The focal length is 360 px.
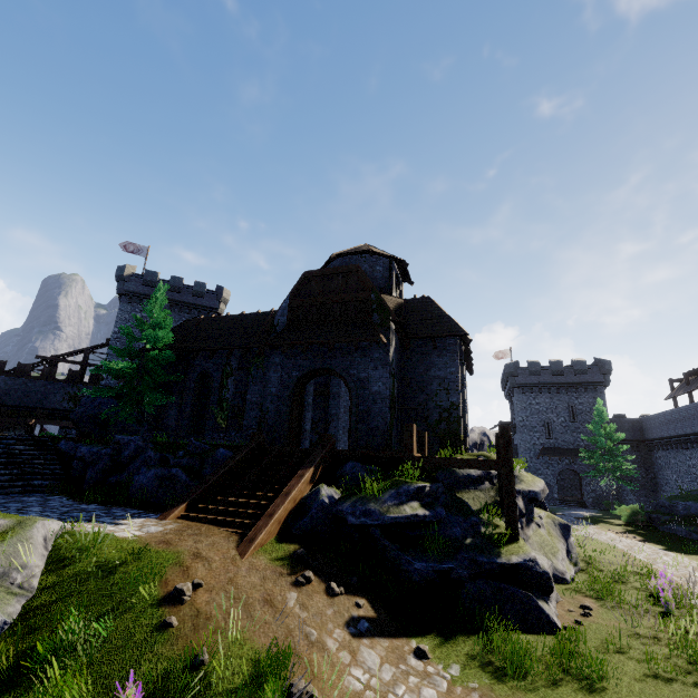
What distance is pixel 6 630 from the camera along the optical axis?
5.59 metres

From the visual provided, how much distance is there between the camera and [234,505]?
37.1 feet

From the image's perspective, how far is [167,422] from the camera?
2245cm

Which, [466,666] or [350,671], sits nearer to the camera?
[350,671]

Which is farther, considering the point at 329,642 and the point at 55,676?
the point at 329,642

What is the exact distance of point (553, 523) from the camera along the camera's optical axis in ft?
49.5

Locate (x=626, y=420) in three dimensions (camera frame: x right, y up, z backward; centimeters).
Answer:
(3382, -878, -4355)

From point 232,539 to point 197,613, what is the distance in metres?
2.42

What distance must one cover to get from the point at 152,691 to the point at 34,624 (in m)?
2.39

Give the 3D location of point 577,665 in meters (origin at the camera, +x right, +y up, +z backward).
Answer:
(4.40, -6.10, -6.93)

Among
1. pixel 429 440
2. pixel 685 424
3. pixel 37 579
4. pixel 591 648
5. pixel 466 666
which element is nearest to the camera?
pixel 37 579

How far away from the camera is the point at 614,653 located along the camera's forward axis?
786cm

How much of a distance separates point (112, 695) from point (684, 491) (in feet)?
159

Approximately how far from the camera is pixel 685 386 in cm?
3497

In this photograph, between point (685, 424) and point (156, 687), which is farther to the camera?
point (685, 424)

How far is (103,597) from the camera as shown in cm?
634

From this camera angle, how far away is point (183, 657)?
5.55m

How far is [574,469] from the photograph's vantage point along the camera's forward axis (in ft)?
137

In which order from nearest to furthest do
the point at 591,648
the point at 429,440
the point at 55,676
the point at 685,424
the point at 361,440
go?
the point at 55,676
the point at 591,648
the point at 361,440
the point at 429,440
the point at 685,424

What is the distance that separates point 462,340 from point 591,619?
11.8m

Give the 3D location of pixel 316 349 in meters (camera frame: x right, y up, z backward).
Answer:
(-1.59, -0.03, -17.24)

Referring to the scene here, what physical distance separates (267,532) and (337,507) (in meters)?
1.98

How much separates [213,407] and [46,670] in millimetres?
16808
